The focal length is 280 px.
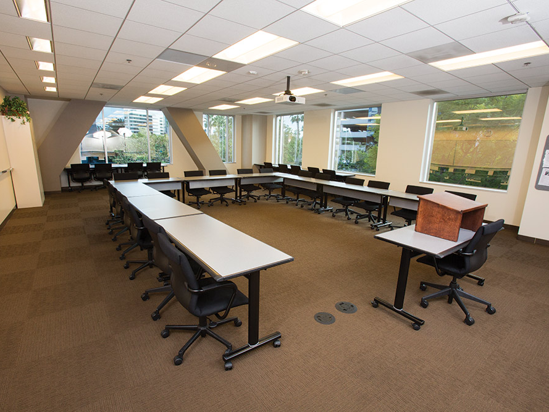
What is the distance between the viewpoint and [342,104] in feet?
27.7

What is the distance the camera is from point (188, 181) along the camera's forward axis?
6.77 meters

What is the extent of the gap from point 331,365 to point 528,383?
141 centimetres

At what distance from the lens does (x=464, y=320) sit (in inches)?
112

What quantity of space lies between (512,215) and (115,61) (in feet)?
26.1

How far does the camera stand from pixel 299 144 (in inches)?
442

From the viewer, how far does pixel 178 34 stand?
3235 millimetres

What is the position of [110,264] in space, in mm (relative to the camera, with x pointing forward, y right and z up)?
(3837, -2252, -796)

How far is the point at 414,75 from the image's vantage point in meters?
4.78

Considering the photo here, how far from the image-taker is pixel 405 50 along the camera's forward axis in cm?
362

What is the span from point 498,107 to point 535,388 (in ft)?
20.4

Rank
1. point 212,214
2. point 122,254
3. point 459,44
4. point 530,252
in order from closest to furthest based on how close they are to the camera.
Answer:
point 459,44, point 122,254, point 530,252, point 212,214

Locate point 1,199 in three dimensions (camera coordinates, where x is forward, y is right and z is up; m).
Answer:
(5.26, -5.21, 0.13)

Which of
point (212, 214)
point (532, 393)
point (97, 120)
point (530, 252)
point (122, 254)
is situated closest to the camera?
point (532, 393)

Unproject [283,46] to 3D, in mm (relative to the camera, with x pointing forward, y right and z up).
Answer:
(3631, 106, 2034)

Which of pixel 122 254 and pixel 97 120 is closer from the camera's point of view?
pixel 122 254

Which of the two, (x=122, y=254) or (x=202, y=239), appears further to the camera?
(x=122, y=254)

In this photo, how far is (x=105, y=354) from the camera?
222 cm

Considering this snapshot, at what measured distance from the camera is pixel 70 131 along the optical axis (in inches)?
324

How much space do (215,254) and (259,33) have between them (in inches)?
107

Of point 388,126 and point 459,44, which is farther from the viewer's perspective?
point 388,126

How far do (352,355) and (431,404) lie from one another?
59 cm

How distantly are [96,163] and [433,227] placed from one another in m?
10.2
